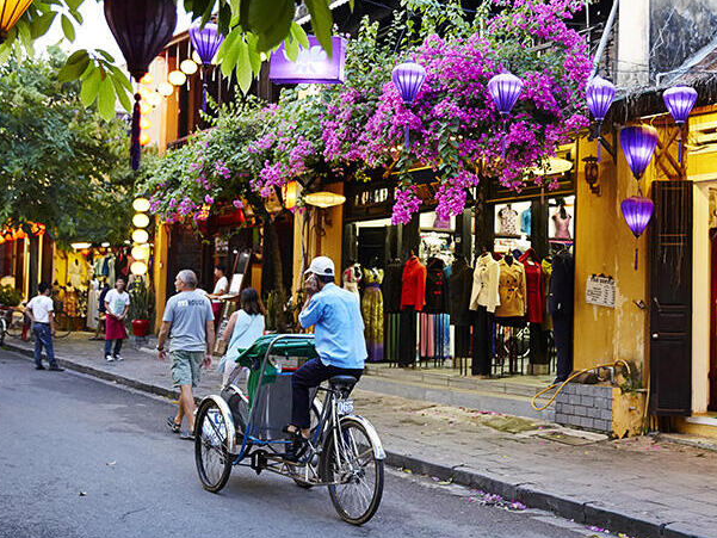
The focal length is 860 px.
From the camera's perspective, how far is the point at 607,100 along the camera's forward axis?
32.0 feet

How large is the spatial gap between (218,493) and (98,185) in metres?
20.6

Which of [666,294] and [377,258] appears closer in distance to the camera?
[666,294]

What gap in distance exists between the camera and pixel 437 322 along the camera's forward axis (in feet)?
52.7

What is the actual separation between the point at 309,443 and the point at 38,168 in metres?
19.7

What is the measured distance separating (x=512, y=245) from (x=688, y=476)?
276 inches

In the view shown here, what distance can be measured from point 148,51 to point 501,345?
1140 centimetres

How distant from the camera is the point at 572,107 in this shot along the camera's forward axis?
36.4 feet

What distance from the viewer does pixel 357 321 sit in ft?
22.9

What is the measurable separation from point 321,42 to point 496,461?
6780 mm

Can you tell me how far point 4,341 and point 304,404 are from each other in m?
20.1

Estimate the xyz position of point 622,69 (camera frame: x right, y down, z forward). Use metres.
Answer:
(3.45, -2.60, 11.25)

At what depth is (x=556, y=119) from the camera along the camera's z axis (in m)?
11.3

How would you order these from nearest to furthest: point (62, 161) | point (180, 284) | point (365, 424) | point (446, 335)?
point (365, 424), point (180, 284), point (446, 335), point (62, 161)

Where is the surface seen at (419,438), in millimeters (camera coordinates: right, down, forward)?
(733, 2040, 10328)

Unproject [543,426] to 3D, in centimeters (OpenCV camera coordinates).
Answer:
(241, 205, 1116)

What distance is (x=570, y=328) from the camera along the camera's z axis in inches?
478

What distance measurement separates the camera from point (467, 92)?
37.5 feet

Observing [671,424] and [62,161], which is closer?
[671,424]

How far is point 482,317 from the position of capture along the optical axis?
44.2 ft

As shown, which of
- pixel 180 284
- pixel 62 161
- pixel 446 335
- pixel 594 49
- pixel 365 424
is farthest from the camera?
pixel 62 161

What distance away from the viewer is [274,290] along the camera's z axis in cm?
1853

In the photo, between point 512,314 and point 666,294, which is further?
point 512,314
